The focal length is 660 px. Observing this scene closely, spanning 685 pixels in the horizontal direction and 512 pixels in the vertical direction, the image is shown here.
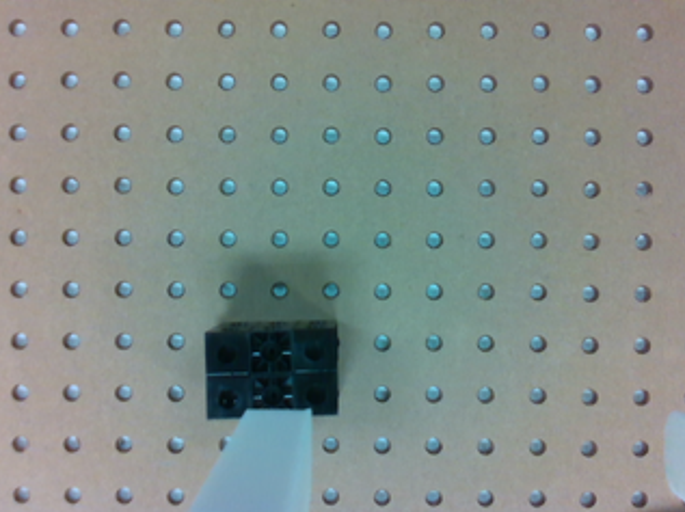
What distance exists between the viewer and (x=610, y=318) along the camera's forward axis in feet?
1.071

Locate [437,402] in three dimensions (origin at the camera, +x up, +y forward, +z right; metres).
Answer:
(-0.073, 0.328, 0.047)

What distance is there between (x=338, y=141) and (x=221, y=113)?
0.058 m

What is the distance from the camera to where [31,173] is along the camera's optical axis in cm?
32.4

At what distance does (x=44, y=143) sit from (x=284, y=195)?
0.118 meters

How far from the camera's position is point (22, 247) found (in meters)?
0.325

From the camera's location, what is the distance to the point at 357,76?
0.323 metres

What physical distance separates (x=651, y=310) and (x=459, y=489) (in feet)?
0.423

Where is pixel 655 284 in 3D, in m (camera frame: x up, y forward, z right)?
(-0.014, 0.326, 0.153)

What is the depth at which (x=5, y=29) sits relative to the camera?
1.058ft

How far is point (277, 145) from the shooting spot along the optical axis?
324 mm

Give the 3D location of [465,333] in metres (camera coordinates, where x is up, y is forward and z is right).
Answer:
(-0.038, 0.327, 0.061)

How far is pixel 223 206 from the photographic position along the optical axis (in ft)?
1.064

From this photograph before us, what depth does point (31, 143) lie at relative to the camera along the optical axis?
1.063ft

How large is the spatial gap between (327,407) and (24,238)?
0.168 meters

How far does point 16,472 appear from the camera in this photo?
0.327 meters

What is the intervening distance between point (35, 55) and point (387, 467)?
0.264 metres

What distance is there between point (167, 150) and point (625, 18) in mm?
230
